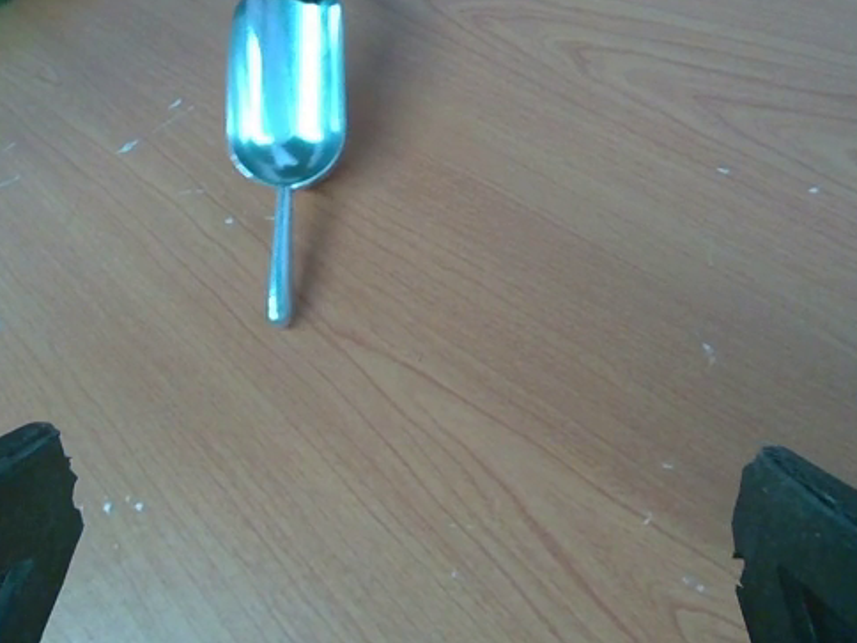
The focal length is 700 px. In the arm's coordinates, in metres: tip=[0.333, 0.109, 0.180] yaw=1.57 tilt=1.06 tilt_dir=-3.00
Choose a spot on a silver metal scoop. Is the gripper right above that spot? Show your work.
Silver metal scoop: at (285, 98)
Going straight down, the gripper lands at: (536, 607)
Error right in the image ~ -0.100 m
Error up in the image ~ 0.223 m
Image right, in the arm's axes = (cos(yaw), sin(yaw)) = (cos(1.57), sin(1.57)) = (0.001, 1.000)
Image up, in the arm's axes = (-sin(yaw), cos(yaw)) = (-1.000, 0.001)
Move = error right * image right + error up * image up = -0.100 * (0.001, 1.000) + 0.223 * (-1.000, 0.001) = (-0.223, -0.100) m
Goal = tip + move = (0.333, 0.109) + (-0.223, -0.100) = (0.110, 0.009) m
Length of the move = sqrt((-0.223)**2 + (-0.100)**2) = 0.244 m
Lined up (within 0.02 m)? 0.244 >= 0.02, so no
